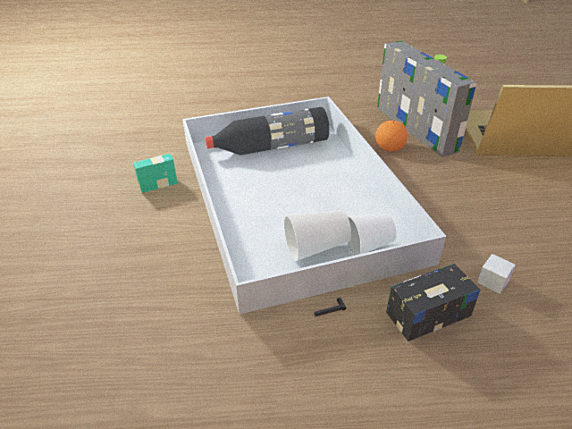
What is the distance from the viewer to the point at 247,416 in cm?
74.0

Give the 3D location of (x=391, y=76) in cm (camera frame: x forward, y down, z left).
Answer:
(137.0, -37.8, -28.7)

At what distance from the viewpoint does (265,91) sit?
1.567 m

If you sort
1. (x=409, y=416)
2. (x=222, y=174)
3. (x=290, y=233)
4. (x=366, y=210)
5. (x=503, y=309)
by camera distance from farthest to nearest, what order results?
(x=222, y=174)
(x=366, y=210)
(x=290, y=233)
(x=503, y=309)
(x=409, y=416)

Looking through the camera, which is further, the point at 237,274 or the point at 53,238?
the point at 53,238

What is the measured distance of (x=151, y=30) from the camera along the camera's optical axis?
1.992 meters

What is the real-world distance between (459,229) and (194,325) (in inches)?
22.95

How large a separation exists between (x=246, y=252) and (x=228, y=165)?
317 millimetres

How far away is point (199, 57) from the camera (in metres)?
1.779

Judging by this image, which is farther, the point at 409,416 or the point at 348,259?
the point at 348,259

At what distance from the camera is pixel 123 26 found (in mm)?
2034

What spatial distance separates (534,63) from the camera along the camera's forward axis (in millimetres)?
1721

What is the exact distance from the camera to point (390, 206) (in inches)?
43.84

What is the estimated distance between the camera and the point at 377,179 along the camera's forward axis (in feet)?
3.806

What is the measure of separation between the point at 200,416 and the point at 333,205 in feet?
1.798

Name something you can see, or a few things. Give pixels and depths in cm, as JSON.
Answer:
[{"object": "cup", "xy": [371, 232], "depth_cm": 95.0}, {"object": "box", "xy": [425, 96], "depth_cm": 126.0}, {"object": "bottle", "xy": [272, 131], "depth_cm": 123.8}]

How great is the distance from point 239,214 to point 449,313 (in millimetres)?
487

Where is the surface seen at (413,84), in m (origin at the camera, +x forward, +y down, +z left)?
(1.292, -0.336, -0.329)
